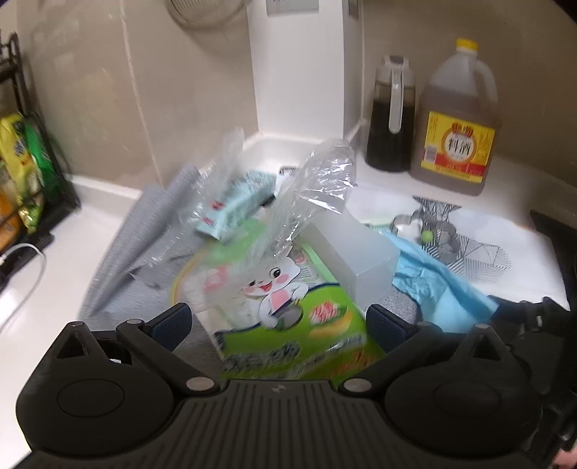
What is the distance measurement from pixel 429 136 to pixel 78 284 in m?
0.547

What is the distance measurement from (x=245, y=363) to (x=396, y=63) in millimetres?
434

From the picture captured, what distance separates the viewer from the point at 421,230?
289mm

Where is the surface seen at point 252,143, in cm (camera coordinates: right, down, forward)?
(-4.6, -16.1, 41.8)

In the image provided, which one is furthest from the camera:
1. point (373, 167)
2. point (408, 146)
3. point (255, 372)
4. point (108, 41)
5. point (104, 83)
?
point (373, 167)

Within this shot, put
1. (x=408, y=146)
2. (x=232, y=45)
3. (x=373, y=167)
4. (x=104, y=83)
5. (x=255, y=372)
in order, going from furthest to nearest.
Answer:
(x=373, y=167)
(x=408, y=146)
(x=232, y=45)
(x=104, y=83)
(x=255, y=372)

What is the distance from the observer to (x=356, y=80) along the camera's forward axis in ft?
1.274

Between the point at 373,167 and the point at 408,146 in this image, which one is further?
the point at 373,167

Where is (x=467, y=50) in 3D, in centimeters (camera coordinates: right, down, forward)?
(27.6, -28.4, 24.7)

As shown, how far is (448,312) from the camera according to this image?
182 millimetres

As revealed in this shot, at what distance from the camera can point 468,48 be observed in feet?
0.804

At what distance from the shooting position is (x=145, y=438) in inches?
1.48

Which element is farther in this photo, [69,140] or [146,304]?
[69,140]

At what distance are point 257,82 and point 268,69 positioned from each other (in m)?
0.031

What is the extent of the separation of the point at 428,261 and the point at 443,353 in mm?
165

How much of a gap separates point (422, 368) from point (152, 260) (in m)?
0.255

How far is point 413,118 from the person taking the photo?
362 mm

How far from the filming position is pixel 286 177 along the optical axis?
1.354 ft

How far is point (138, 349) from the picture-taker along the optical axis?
7.2cm

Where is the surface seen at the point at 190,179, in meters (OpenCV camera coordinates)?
(-0.103, -0.071, 0.289)

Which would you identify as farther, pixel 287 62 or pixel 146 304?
pixel 287 62

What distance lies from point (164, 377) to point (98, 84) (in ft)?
1.092

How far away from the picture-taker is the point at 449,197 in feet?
1.212
